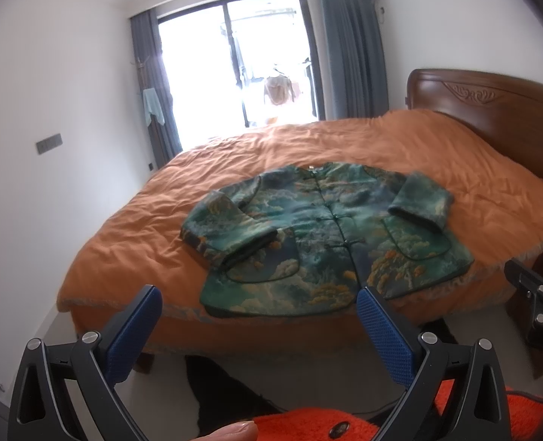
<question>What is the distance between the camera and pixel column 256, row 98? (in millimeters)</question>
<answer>Roughly 2740 mm.</answer>
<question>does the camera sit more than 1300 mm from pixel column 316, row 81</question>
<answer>Yes.</answer>
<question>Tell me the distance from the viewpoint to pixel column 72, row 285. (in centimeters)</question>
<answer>Roughly 42.4 cm.</answer>
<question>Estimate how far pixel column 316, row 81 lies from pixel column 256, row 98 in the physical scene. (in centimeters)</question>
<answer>Roughly 81.8 cm.</answer>
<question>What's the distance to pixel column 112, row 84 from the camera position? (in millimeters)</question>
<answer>Roughly 1572 mm.</answer>
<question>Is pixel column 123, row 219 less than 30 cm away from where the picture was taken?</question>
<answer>No.</answer>
